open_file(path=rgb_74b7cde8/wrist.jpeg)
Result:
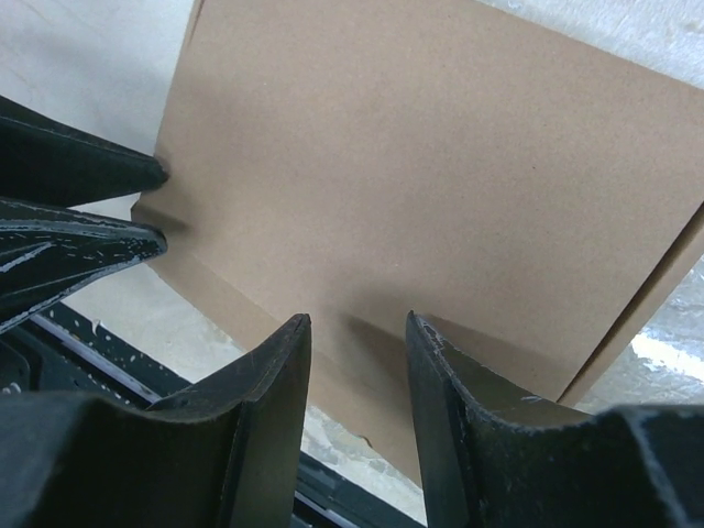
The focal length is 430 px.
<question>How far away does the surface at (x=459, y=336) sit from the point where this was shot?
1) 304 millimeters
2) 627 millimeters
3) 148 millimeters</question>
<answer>3)</answer>
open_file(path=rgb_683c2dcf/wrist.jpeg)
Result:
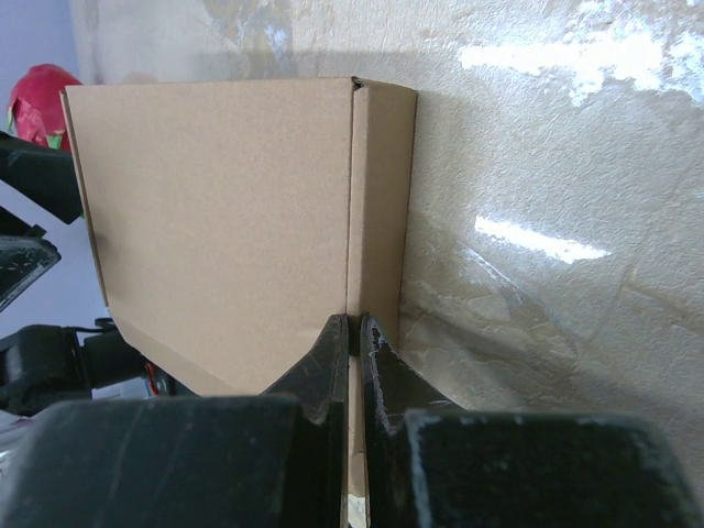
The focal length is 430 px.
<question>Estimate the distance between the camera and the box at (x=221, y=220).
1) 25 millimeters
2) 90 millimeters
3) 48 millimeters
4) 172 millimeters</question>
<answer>4)</answer>
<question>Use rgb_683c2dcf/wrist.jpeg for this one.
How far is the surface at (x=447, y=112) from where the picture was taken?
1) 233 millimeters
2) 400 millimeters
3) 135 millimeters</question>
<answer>3)</answer>
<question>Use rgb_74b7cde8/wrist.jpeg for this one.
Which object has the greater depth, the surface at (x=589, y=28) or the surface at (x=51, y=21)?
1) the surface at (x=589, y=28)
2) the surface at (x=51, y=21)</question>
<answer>2)</answer>
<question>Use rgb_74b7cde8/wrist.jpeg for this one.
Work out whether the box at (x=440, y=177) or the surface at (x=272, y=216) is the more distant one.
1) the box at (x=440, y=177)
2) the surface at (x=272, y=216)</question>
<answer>2)</answer>
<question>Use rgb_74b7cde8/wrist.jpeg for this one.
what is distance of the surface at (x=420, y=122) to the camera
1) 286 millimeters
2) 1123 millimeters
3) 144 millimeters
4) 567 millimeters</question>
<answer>3)</answer>
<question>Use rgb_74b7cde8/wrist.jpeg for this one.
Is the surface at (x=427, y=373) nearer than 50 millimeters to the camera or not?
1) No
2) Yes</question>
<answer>1)</answer>
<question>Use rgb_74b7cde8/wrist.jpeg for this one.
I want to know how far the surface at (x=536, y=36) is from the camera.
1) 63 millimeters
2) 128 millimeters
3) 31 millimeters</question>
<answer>2)</answer>
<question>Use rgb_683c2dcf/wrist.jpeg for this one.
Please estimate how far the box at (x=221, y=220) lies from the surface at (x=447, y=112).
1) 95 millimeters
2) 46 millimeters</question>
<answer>1)</answer>
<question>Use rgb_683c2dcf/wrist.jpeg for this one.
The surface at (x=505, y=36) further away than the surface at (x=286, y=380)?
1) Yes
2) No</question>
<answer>1)</answer>
